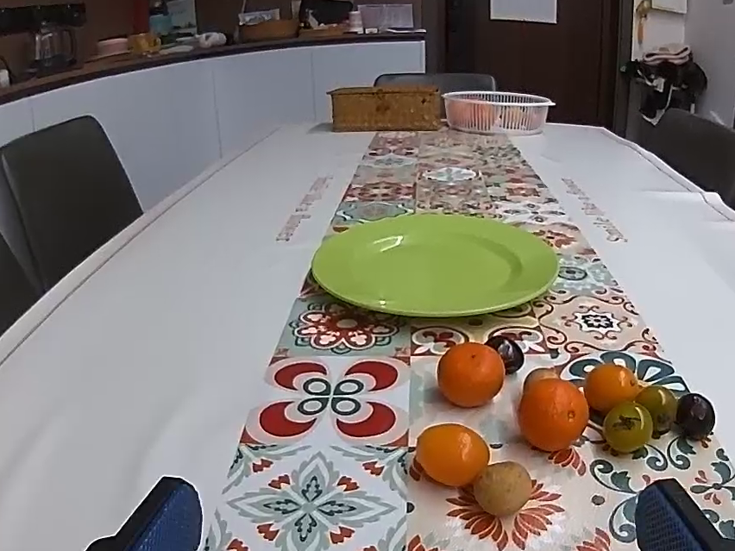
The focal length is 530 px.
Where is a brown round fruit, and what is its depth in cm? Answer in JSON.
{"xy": [503, 486], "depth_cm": 24.0}
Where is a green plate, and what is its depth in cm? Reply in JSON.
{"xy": [422, 265], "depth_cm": 49.7}
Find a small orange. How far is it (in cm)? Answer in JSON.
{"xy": [469, 370], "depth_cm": 31.1}
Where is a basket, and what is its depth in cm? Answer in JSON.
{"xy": [484, 113], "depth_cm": 113.5}
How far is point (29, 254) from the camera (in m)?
0.86
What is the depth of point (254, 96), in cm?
199.1
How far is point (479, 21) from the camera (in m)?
2.25
